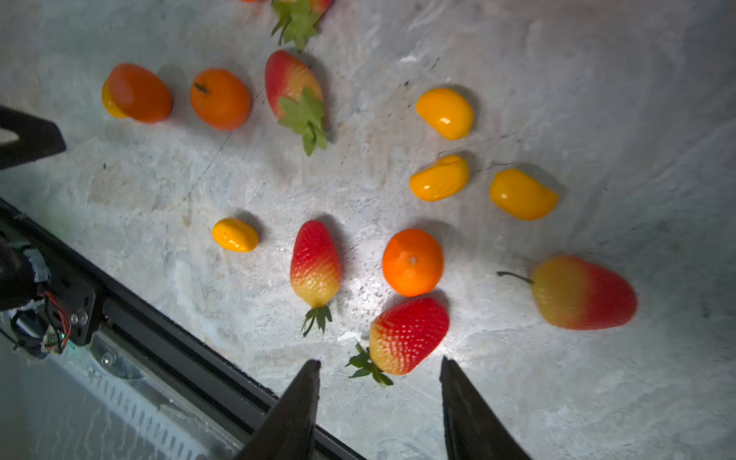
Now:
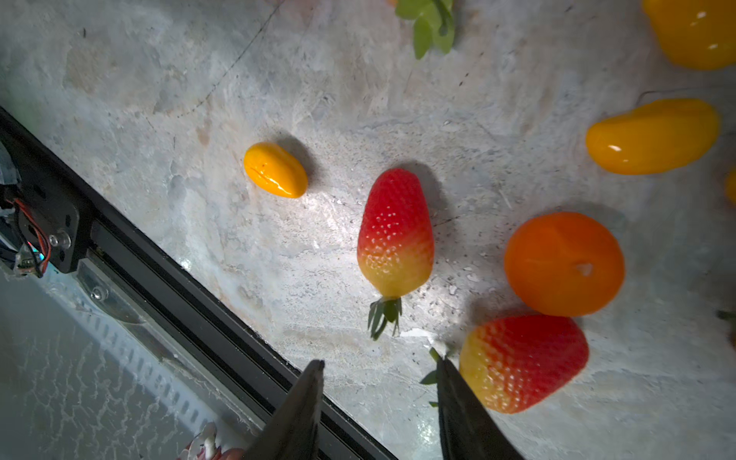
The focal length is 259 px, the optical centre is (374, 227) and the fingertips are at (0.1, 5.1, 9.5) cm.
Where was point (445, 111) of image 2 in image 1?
[336, 180]
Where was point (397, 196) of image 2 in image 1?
[308, 237]
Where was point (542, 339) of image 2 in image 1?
[412, 314]
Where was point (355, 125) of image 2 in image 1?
[284, 197]
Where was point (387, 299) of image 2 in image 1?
[313, 308]
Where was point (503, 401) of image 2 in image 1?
[393, 363]
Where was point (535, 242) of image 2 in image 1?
[389, 251]
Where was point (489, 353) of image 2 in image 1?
[379, 330]
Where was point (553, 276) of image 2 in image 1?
[401, 269]
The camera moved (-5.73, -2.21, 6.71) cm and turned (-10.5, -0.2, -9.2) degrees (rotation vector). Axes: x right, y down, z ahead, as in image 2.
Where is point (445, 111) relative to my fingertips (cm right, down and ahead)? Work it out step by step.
Same point in image 1: (336, 180)
Lens distortion: small
Corrected for the turn = (336, 180) rotated by (10.5, 0.2, 9.2) degrees = (347, 123)
Disparity in x = 347 - 445 = -98 px
Pixels from centre = 347 - 374 = -27 px
Depth = (focal length * move right - pixels from centre * move ahead) / disparity = (259 * (-5.73) - (-27) * 6.71) / (-98) = (-1484.07 - (-181.17)) / (-98) = -1302.9 / (-98) = 13.3 cm
Right of the camera ~ 3.6 cm
Down from the camera ~ -5.6 cm
From the fingertips = (right, down, depth) - fingertips = (3.6, -5.6, 13.3) - (0.1, 5.1, 9.5) = (3.5, -10.7, 3.8) cm
Between the fingers? no
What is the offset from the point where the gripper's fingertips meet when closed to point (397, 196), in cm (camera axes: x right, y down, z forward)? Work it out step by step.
Same point in image 1: (308, 237)
Lens distortion: small
Corrected for the turn = (308, 237) rotated by (10.5, 0.2, 9.2) degrees = (311, 179)
Disparity in x = 311 - 397 = -86 px
Pixels from centre = 311 - 374 = -63 px
Depth = (focal length * move right - pixels from centre * move ahead) / disparity = (259 * (-5.73) - (-63) * 6.71) / (-86) = (-1484.07 - (-422.73)) / (-86) = -1061.34 / (-86) = 12.3 cm
Right of the camera = (x - centre x) * depth / focal length = (397 - 374) * 12.3 / 259 = 1.1 cm
Down from the camera = (y - centre y) * depth / focal length = (196 - 227) * 12.3 / 259 = -1.5 cm
From the fingertips = (right, down, depth) - fingertips = (1.1, -1.5, 12.3) - (0.1, 5.1, 9.5) = (1.0, -6.6, 2.8) cm
Between the fingers? no
